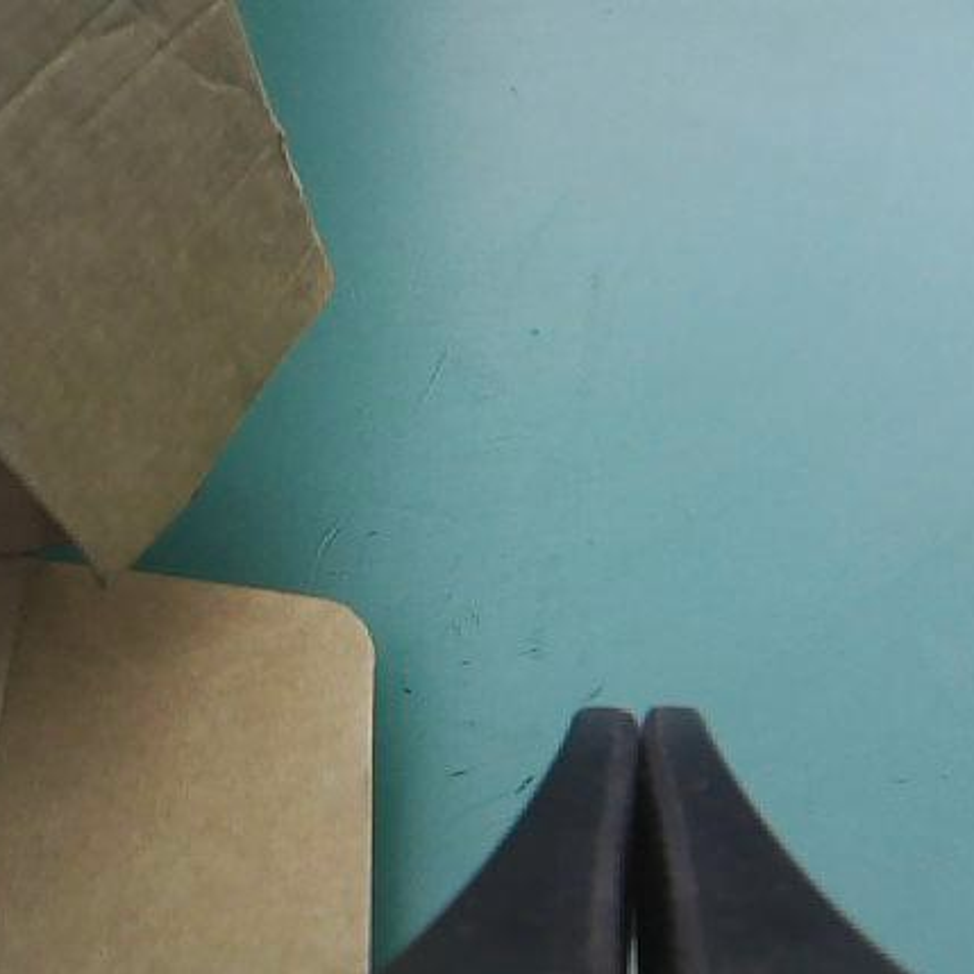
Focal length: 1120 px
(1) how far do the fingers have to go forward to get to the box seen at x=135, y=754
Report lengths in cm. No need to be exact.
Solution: 14 cm
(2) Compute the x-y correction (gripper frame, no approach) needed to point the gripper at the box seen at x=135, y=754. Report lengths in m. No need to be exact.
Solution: left 0.13 m, down 0.09 m
